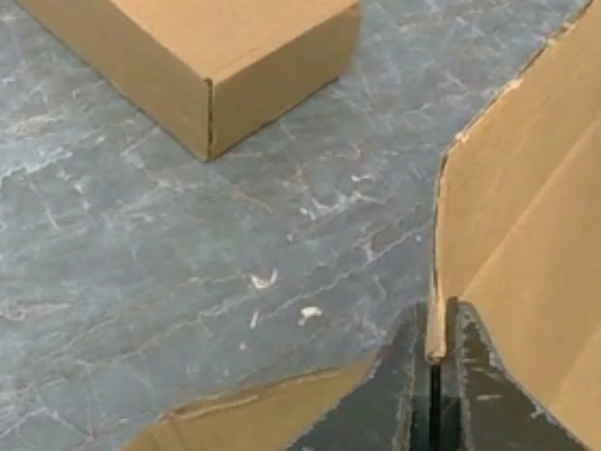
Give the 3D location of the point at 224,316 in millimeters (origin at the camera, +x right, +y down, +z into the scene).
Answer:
(-30, 37, 355)

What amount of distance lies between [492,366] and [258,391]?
0.752 ft

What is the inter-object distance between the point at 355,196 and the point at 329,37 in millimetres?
75

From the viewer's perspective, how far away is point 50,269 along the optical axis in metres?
0.360

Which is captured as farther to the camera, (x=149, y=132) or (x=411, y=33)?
(x=411, y=33)

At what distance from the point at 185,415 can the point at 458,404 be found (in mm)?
236

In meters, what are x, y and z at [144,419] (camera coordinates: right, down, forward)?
(-0.056, 0.072, 0.328)

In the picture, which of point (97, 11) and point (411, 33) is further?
point (411, 33)

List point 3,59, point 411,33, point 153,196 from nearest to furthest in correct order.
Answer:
point 153,196
point 3,59
point 411,33

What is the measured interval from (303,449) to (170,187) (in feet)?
1.009

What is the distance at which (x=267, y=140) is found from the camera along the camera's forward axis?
40.8 cm

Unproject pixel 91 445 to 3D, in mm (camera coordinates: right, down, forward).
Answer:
(-74, 79, 321)

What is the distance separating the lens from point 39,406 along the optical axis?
1.076 ft

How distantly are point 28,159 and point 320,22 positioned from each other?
0.460 feet

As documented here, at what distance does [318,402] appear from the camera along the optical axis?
0.335 meters

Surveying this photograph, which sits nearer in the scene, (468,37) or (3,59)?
(3,59)

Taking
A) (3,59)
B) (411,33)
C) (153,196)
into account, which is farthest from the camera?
(411,33)

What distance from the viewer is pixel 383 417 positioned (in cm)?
9.5

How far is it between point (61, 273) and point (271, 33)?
133 mm

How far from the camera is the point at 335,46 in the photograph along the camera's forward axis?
0.404 meters

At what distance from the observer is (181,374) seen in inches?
13.35

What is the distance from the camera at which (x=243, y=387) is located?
1.105ft

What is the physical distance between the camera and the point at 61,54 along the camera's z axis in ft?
1.398
